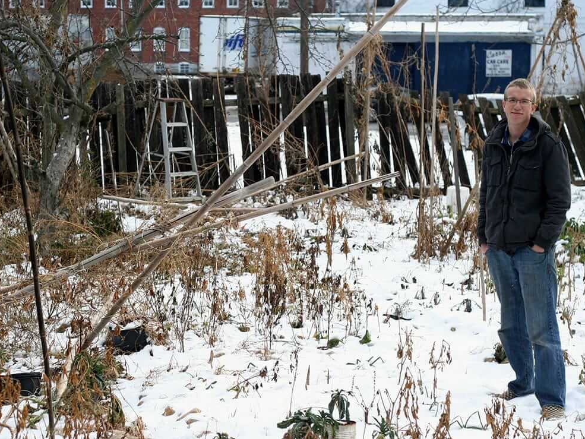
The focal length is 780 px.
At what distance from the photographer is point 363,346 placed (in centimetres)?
464

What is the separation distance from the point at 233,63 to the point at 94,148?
1565cm

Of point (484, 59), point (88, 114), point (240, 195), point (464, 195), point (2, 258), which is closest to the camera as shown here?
point (240, 195)

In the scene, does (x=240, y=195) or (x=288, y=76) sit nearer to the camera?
(x=240, y=195)

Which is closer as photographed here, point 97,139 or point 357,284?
point 357,284

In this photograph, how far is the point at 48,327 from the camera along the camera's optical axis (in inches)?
188

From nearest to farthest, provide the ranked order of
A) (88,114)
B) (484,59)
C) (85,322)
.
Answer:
1. (85,322)
2. (88,114)
3. (484,59)

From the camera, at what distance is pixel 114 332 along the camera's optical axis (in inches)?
147

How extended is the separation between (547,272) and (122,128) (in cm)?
711

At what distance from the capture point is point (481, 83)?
85.3ft

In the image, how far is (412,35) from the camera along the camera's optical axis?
81.8 ft

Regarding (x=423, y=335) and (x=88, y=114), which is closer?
(x=423, y=335)

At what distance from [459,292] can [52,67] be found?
3391mm

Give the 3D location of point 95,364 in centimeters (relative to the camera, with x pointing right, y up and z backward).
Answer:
(-88, -65, -348)

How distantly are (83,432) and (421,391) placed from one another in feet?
5.36

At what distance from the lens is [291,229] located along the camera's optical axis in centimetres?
769

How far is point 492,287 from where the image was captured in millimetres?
5725

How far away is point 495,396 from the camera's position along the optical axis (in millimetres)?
3888

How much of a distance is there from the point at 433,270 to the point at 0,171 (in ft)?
13.3

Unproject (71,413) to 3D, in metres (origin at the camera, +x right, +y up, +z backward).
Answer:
(-0.86, -0.75, -3.04)

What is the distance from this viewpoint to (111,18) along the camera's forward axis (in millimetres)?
6818

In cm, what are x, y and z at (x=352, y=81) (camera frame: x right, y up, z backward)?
(74, 171, -965)

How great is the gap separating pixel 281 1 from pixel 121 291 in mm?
4999
